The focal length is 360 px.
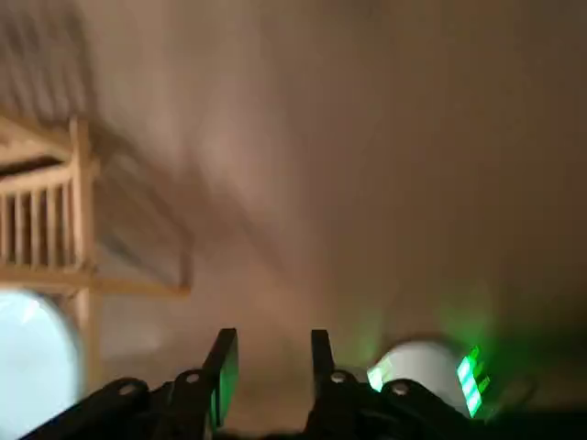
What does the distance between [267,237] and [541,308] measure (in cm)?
42.7

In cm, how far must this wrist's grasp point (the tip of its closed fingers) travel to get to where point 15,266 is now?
29.6

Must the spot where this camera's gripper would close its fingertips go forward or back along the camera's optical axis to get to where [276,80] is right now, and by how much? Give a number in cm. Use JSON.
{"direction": "forward", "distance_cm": 23.0}

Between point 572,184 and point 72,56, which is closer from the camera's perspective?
point 72,56

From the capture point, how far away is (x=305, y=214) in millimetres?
471

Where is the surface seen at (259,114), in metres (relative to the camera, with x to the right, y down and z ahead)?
(-0.041, -0.123, 0.406)

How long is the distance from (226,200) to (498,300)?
427mm

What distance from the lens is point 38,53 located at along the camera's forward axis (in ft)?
1.265

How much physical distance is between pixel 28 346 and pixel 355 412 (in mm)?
430

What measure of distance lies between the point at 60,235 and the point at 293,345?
1.276ft

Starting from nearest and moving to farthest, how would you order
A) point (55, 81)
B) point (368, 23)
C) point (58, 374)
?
1. point (368, 23)
2. point (58, 374)
3. point (55, 81)

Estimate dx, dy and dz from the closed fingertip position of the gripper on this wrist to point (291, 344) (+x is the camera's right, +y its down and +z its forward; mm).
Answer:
(3, 157, 454)

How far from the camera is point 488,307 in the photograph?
538 millimetres

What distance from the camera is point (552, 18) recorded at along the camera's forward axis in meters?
0.339

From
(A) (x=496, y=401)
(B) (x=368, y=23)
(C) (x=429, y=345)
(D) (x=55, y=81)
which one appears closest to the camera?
(B) (x=368, y=23)

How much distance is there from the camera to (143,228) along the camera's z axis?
0.501m

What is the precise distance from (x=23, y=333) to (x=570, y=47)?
640mm

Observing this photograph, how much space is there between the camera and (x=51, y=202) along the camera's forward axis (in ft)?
1.419

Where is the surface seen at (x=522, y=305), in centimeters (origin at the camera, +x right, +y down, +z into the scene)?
(34.4, 12.7, 53.3)

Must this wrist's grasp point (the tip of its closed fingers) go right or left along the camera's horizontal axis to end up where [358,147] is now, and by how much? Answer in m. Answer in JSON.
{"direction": "right", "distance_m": 0.083}

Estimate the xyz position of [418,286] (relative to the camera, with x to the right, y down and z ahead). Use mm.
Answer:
(184, 96, 525)

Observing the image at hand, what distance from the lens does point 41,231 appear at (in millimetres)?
451

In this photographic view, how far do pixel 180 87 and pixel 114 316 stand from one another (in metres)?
0.416

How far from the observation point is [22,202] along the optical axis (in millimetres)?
443

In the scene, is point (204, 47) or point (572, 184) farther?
point (572, 184)

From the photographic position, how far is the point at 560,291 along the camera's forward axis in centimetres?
51.3
